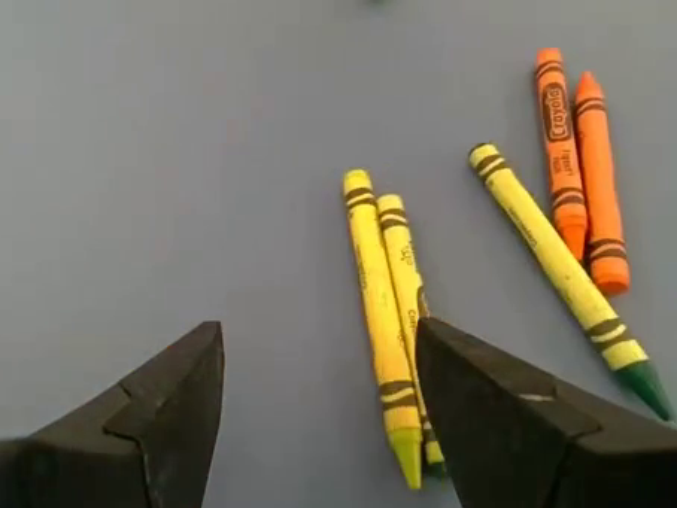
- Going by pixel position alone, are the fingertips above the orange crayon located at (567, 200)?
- no
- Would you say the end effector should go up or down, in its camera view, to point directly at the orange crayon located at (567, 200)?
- up
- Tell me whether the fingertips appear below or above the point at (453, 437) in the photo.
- above
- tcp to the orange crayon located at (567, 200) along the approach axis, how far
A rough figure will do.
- 5 centimetres
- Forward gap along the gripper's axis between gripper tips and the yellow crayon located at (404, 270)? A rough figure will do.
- 3 centimetres
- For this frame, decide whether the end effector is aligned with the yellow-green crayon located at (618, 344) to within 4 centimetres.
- no
